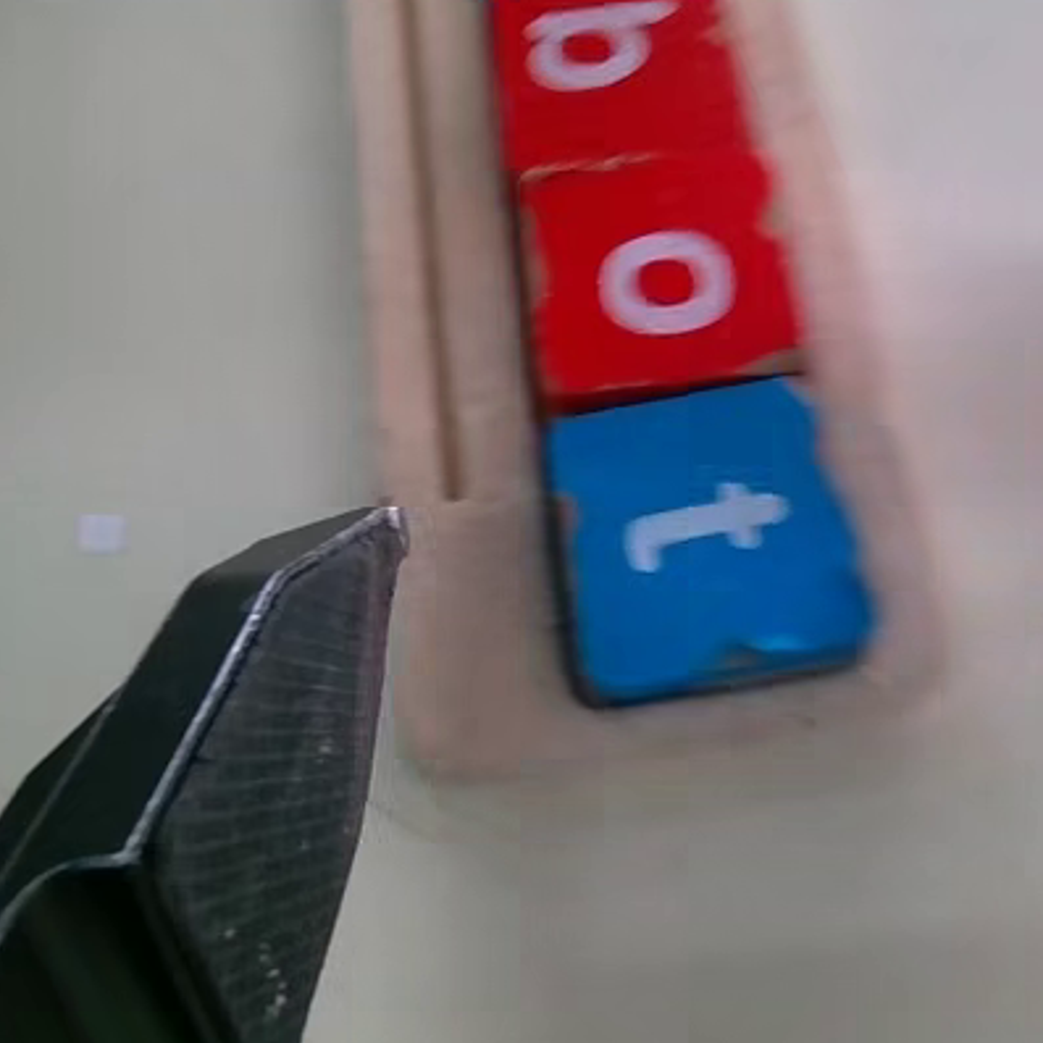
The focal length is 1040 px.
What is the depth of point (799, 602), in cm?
11.1
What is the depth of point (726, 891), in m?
0.108
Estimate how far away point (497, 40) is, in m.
0.137
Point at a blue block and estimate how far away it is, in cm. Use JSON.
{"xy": [708, 542], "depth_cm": 11.3}
